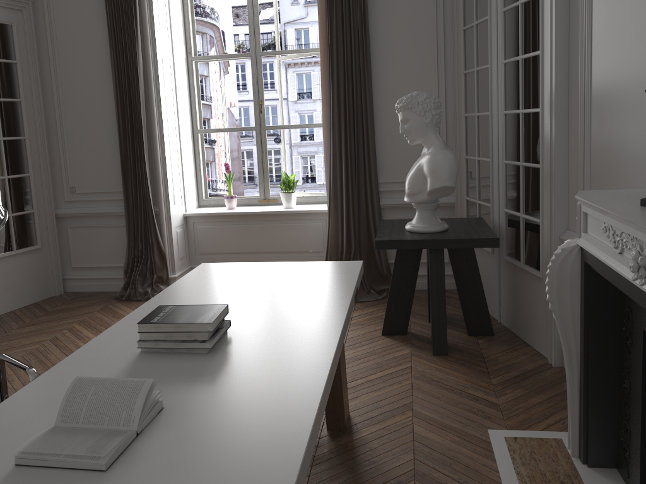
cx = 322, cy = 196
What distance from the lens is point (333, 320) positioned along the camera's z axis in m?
2.09

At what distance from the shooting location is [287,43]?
8352 mm

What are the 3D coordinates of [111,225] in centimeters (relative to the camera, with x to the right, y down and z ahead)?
(-201, 28, 529)

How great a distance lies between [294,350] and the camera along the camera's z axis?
1.82 meters

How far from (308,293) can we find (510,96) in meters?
2.08

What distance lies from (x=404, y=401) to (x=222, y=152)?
6197mm

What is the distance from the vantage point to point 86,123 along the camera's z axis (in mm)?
5202

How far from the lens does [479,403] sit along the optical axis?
9.55 ft

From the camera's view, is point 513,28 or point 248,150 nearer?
point 513,28

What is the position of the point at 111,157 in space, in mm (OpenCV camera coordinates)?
(-1971, -370, 5209)

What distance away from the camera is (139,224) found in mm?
5130

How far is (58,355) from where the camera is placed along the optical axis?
12.6 feet

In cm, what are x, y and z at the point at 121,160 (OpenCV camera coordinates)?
(-183, -33, 506)

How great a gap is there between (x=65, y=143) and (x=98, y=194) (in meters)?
0.57

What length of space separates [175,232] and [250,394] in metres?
3.96

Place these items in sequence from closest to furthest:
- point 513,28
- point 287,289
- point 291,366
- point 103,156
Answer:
point 291,366, point 287,289, point 513,28, point 103,156

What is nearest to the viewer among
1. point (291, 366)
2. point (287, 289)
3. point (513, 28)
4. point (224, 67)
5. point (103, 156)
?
point (291, 366)

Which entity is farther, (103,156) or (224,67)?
(224,67)

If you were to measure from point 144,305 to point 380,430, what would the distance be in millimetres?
1271

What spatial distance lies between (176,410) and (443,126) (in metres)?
3.74

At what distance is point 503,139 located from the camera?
3772 mm

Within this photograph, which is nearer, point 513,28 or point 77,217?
point 513,28

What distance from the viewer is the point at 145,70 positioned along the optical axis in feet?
16.5
